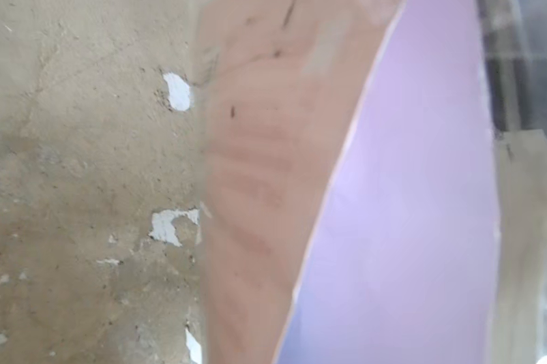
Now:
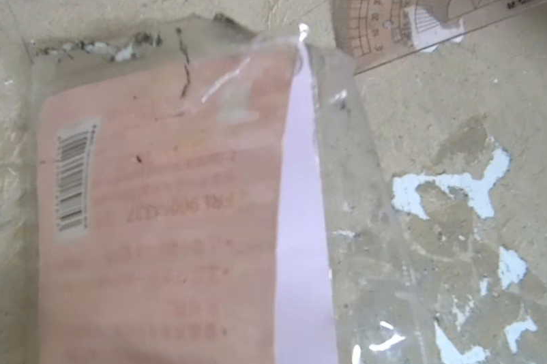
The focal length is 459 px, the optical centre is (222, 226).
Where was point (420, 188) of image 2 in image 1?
[175, 221]
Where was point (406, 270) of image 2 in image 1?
[163, 290]
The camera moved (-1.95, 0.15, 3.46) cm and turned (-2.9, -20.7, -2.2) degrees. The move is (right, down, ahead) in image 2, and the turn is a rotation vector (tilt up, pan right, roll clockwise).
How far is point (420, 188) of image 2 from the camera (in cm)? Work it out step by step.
In image 1: (175, 221)
Lens distortion: small
With the camera's turn undone = (175, 221) rotated by (2.9, 20.7, 2.2) degrees = (345, 198)
Shift in x = 345 − 420 = -75 px
Pixels from centre = 345 − 222 = 123 px
Depth = (focal length × move right − pixels from centre × move ahead) / shift = (459 × (-1.95) − 123 × 3.46) / (-75) = (-895.05 − 425.58) / (-75) = -1320.63 / (-75) = 17.6 cm
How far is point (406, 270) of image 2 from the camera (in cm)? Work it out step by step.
In image 1: (163, 290)
Lens distortion: small
With the camera's turn undone = (163, 290) rotated by (2.9, 20.7, 2.2) degrees = (329, 268)
Shift in x = 329 − 406 = -77 px
Pixels from centre = 329 − 222 = 107 px
Depth = (focal length × move right − pixels from centre × move ahead) / shift = (459 × (-1.95) − 107 × 3.46) / (-77) = (-895.05 − 370.22) / (-77) = -1265.27 / (-77) = 16.4 cm
